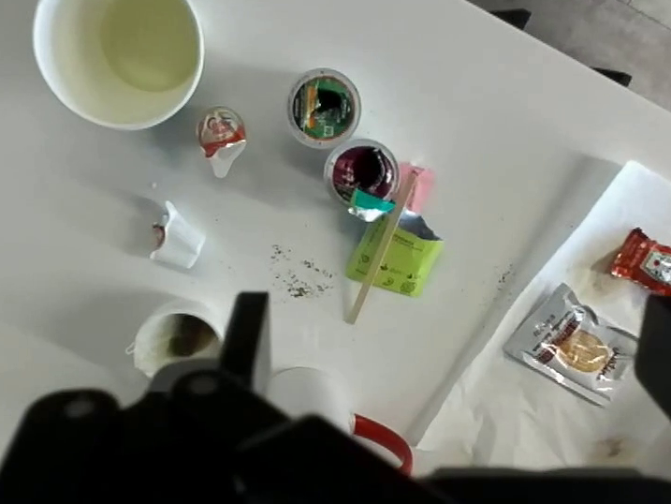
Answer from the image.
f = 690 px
**From the camera, how far is the pink sachet? Say it as you would aloud. It may not be in the frame, in which case answer None.**
Fifty centimetres

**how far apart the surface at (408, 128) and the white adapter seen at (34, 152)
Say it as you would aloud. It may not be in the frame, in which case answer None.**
None

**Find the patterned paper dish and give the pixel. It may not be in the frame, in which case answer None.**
None

**Depth to the torn green sachet, please. Say it as you would aloud. It may not be in the frame, in which case answer None.**
Fifty centimetres

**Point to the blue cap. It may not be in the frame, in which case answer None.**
None

